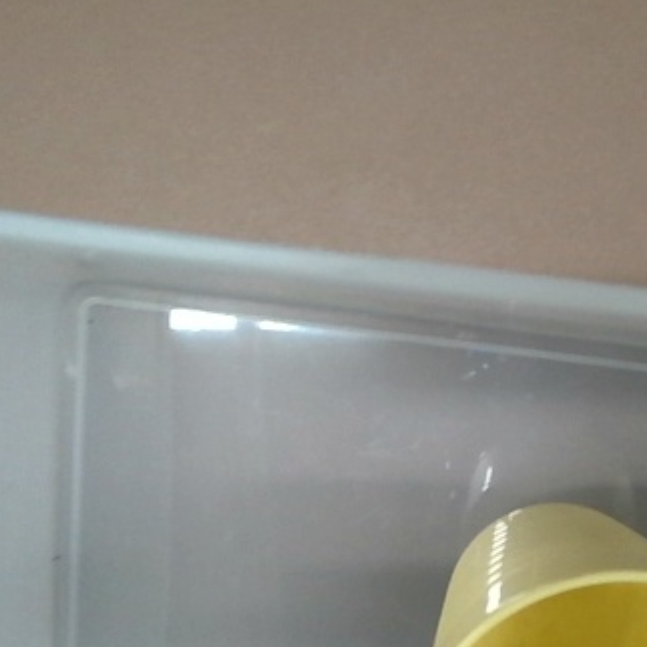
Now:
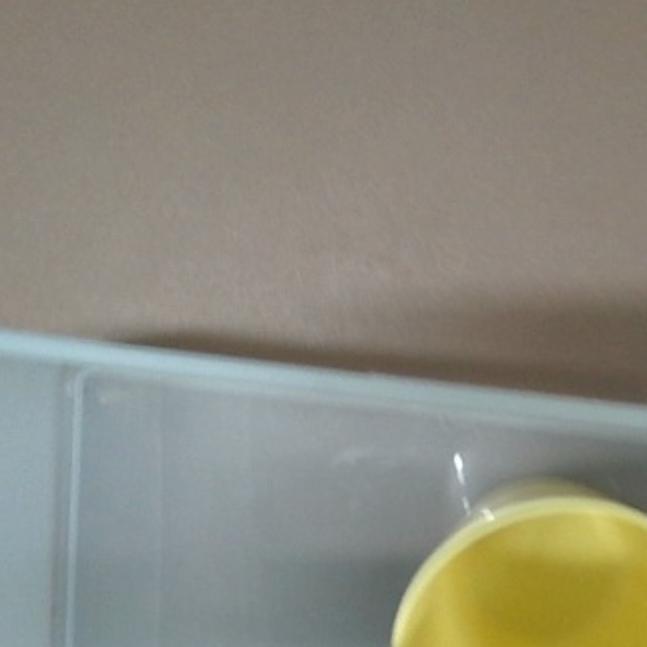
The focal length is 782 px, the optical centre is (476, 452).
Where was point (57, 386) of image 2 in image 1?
[59, 311]
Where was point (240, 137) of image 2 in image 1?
[255, 48]
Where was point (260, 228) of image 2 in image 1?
[277, 147]
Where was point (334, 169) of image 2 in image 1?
[357, 83]
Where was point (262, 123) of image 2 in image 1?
[279, 33]
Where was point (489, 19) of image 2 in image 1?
out of view
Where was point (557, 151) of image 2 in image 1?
[599, 63]
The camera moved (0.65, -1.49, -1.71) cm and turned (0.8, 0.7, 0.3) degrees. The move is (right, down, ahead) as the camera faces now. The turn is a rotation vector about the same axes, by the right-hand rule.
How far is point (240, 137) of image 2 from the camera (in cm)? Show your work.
Same point in image 1: (255, 48)
Lens distortion: small
Corrected for the turn = (255, 48) rotated by (-0.8, -0.7, -0.3) degrees = (244, 62)
Shift in y = 62 − 137 = -75 px
Pixels from centre = 62 − 452 = -390 px
Depth = (focal length × move down − pixels from centre × move ahead) / shift = (782 × (-1.49) − (-390) × (-1.71)) / (-75) = (-1165.18 − 666.9) / (-75) = -1832.08 / (-75) = 24.4 cm
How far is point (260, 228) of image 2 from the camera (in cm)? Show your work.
Same point in image 1: (277, 147)
Lens distortion: small
Corrected for the turn = (277, 147) rotated by (-0.8, -0.7, -0.3) degrees = (266, 160)
Shift in y = 160 − 228 = -68 px
Pixels from centre = 160 − 452 = -292 px
Depth = (focal length × move down − pixels from centre × move ahead) / shift = (782 × (-1.49) − (-292) × (-1.71)) / (-68) = (-1165.18 − 499.32) / (-68) = -1664.5 / (-68) = 24.5 cm
